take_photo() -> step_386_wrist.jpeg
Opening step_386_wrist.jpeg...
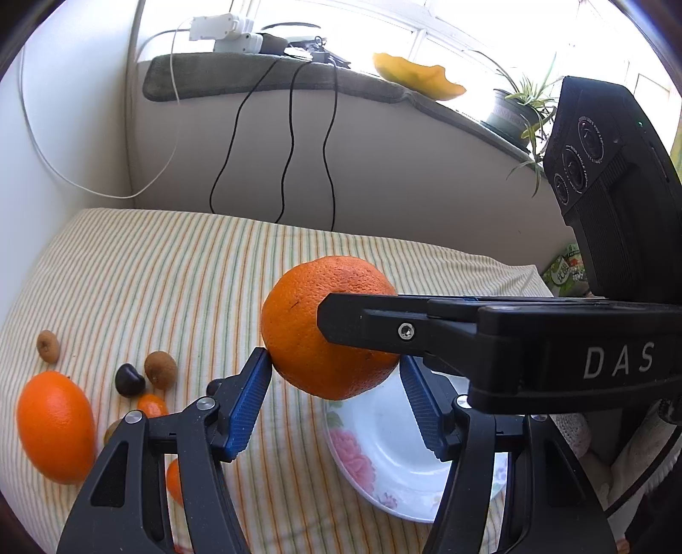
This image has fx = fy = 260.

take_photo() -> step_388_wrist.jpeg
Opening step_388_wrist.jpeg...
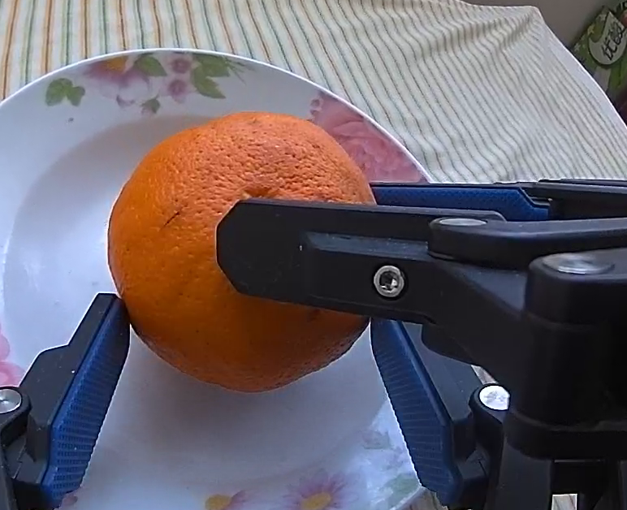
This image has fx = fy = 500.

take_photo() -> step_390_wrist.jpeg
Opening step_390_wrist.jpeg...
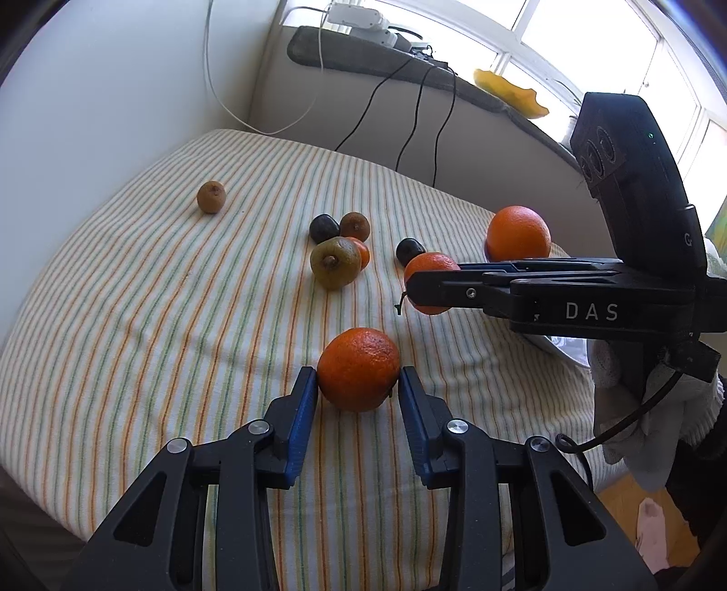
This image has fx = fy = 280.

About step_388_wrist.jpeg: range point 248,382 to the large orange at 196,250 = 3.3 cm
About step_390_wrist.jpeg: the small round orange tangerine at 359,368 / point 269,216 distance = 16.0 cm
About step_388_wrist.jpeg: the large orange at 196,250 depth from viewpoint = 10.1 cm
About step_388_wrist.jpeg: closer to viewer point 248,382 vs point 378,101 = point 248,382
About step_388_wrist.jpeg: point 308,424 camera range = 14.3 cm
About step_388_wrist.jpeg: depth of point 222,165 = 10.7 cm
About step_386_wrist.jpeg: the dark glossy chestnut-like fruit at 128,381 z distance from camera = 12.6 cm
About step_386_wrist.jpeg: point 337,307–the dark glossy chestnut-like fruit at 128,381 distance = 15.8 cm
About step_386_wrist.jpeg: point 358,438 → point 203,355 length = 12.5 cm
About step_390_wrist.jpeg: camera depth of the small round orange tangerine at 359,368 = 10.9 cm
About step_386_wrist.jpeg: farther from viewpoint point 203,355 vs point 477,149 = point 477,149
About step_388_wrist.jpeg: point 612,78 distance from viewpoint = 68.2 cm
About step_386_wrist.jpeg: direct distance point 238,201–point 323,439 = 39.0 cm
